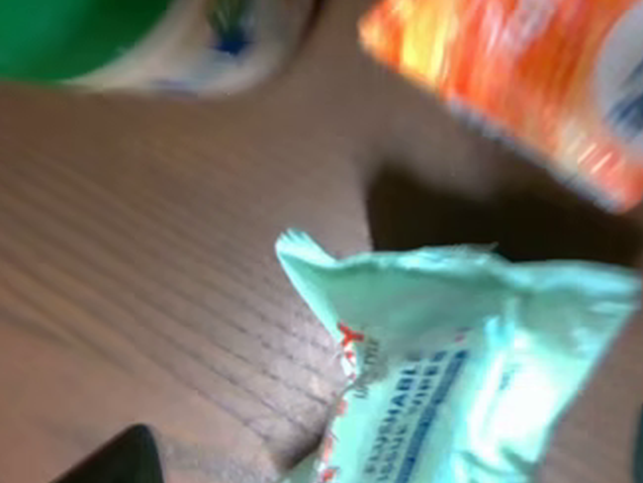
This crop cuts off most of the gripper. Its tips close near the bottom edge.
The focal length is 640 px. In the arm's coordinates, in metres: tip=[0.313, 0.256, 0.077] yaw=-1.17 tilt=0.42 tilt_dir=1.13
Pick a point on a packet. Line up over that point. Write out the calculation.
Packet: at (473, 335)
Spot straight below the gripper: (445, 370)
Offset right in the image ~ 0.005 m
Offset up in the image ~ 0.007 m
Image right, in the arm's axes = (cos(yaw), sin(yaw)) = (cos(-1.17), sin(-1.17)) = (0.390, -0.921)
Image up, in the arm's axes = (-sin(yaw), cos(yaw)) = (0.921, 0.390)
Move = offset right * image right + offset up * image up = 0.005 * (0.390, -0.921) + 0.007 * (0.921, 0.390) = (0.008, -0.002) m
New position = tip + move = (0.313, 0.256) + (0.008, -0.002) = (0.321, 0.254) m
Length of the move = sqrt(0.008**2 + (-0.002)**2) = 0.008 m
Lined up before the move (within 0.02 m)? 0.008 < 0.02, so yes
